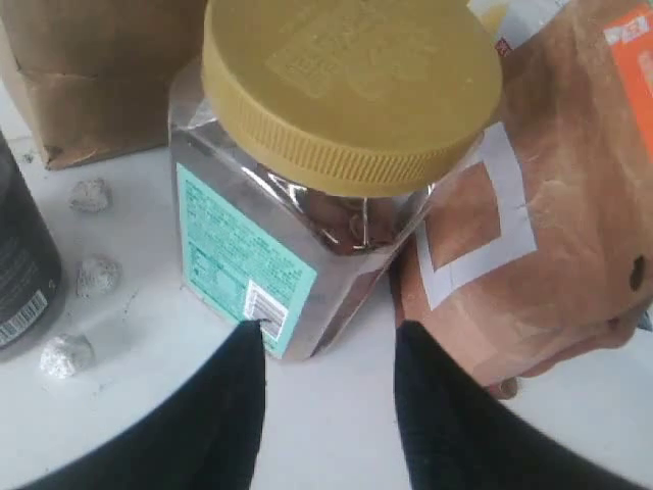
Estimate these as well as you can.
Which of these is nearer to the robot's fingertips: the bottle at (320,119) or the brown bag at (89,68)?
Options: the brown bag | the bottle
the bottle
